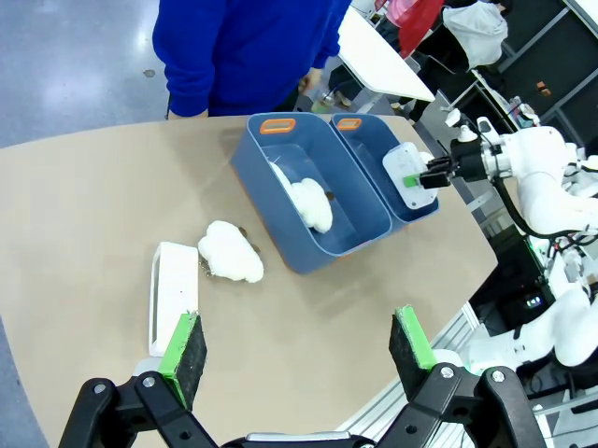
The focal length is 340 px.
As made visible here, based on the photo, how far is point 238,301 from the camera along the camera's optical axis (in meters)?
0.478

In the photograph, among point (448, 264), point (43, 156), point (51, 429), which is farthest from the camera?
point (448, 264)

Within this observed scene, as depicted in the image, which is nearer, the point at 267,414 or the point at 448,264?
the point at 267,414

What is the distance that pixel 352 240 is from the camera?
2.131ft

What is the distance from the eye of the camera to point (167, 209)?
0.486 meters

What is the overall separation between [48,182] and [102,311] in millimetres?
209

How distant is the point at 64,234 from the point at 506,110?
4.722 m

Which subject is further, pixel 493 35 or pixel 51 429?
pixel 493 35

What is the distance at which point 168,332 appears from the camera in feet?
1.115

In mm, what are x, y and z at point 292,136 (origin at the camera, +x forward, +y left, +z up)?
(670, 11, 187)

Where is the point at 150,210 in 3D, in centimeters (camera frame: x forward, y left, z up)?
(46.9, 21.8, 2.8)

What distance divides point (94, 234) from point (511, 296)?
2992mm

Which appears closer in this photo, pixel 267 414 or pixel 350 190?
pixel 267 414

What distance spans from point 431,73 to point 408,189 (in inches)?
110.30

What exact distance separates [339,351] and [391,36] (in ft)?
7.353

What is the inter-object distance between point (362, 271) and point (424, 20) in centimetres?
209.3

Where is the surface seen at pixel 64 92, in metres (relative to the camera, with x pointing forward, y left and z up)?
(1.355, 1.210, 0.704)

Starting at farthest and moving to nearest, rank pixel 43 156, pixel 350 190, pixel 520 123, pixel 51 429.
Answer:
pixel 520 123
pixel 350 190
pixel 43 156
pixel 51 429

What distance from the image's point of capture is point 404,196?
709 mm

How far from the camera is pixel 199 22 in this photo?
17.96 inches

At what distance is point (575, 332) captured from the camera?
0.583 metres

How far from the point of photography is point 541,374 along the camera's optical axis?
7.034ft

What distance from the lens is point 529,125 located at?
3477 mm
